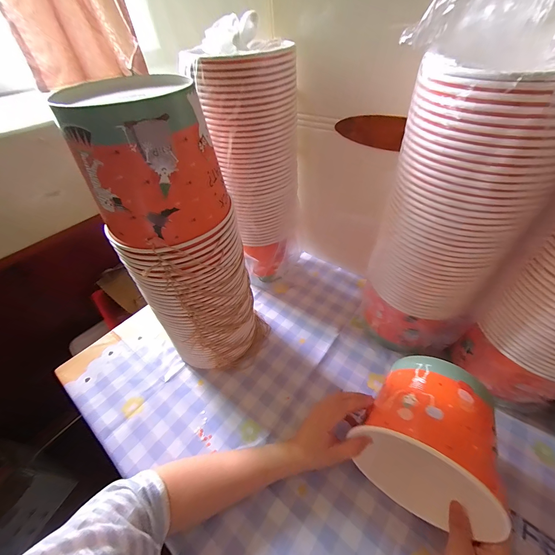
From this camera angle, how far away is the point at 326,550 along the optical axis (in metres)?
0.32

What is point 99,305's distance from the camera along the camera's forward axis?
946mm

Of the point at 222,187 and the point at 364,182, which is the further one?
the point at 364,182

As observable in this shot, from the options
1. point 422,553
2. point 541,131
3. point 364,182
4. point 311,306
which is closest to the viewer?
point 541,131

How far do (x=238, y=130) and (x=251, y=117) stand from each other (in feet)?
0.08

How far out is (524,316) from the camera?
31.2cm

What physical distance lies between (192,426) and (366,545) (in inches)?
11.15

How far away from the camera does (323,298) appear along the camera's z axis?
60.1 centimetres

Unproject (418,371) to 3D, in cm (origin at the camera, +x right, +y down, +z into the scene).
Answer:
(18.6, 12.4, 34.3)

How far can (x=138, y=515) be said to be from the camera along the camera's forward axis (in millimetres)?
283

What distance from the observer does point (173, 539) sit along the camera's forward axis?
1.080 feet

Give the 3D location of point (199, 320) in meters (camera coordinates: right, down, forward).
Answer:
(-0.116, 0.064, 0.385)

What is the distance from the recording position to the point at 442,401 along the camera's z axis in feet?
0.98

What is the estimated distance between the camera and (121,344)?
533 millimetres

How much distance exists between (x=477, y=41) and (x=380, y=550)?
0.56 m

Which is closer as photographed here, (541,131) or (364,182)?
(541,131)

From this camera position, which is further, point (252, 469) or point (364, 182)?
point (364, 182)

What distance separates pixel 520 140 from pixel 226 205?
29.1cm

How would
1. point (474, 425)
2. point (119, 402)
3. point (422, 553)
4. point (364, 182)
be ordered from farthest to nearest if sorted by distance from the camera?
point (364, 182) → point (119, 402) → point (422, 553) → point (474, 425)

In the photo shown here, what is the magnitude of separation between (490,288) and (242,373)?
0.41 meters

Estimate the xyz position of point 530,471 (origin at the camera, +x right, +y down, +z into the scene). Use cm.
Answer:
(35.4, 27.2, 36.4)

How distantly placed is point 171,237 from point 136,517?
0.30 metres

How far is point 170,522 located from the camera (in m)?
0.31
